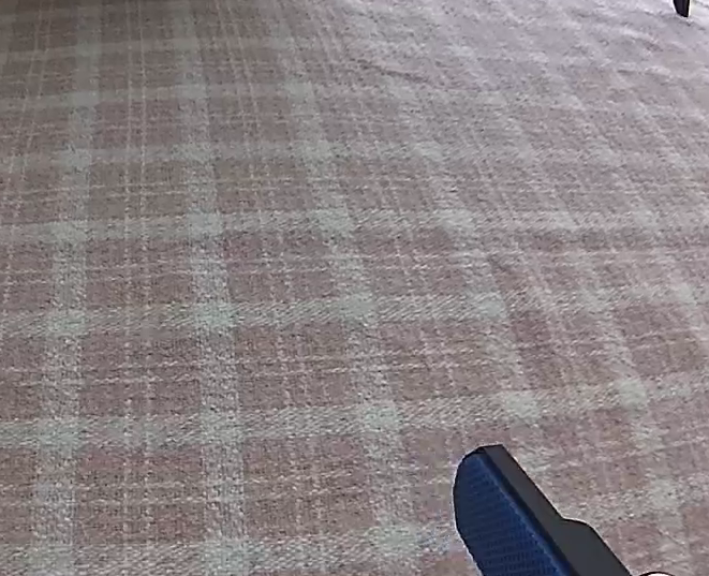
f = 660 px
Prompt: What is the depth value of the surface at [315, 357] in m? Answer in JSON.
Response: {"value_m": 0.220}

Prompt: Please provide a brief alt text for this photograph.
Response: Gripper finger above a plaid fabric surface

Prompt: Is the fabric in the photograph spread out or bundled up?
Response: The fabric is spread out across the surface.

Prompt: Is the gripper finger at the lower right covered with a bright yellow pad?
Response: No, the pad on the gripper finger is blue rather than yellow.

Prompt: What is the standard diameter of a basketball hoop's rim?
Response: 18 inches (about 46 centimetres)

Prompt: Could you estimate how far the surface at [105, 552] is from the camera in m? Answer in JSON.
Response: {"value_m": 0.168}

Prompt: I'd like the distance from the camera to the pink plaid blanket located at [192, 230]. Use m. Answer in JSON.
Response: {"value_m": 0.244}

